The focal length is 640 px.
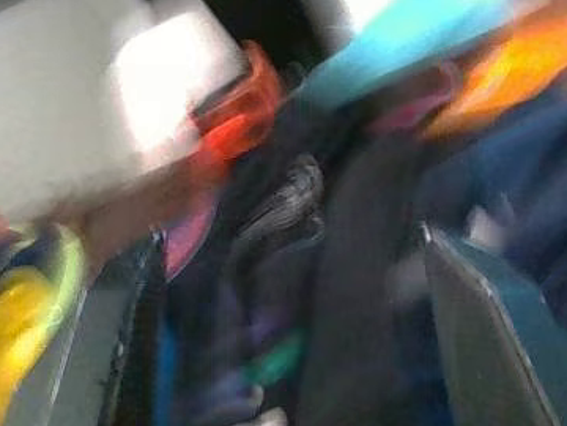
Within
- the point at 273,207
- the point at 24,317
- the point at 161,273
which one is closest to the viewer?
the point at 161,273

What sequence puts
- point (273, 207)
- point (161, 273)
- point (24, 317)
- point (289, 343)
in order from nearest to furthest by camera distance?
point (161, 273) < point (289, 343) < point (273, 207) < point (24, 317)

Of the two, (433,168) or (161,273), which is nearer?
(161,273)

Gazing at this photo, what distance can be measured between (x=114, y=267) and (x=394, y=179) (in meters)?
0.162

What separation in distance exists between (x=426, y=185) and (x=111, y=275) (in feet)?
0.522

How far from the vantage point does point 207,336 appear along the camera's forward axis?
22.5cm

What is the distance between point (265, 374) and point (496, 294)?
0.123 m

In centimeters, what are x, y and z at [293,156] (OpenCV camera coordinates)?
(0.4, -2.5, 28.9)

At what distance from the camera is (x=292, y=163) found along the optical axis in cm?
28.4

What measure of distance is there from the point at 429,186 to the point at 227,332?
0.283ft

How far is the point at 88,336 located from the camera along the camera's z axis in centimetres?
8.1

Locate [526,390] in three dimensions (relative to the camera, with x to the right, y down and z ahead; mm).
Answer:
(28, 21, 79)

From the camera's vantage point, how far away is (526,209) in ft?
0.635

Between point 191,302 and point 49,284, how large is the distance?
15.0 cm

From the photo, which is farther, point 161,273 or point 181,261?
point 181,261

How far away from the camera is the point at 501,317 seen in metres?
0.088

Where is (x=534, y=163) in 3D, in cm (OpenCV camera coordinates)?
(7.6, -1.5, 20.2)

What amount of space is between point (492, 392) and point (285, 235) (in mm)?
156

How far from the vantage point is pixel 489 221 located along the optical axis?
204 millimetres

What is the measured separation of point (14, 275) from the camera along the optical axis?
36.8cm

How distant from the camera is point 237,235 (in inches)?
9.95

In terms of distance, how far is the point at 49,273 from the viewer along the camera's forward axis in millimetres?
368

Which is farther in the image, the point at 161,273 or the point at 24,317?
the point at 24,317
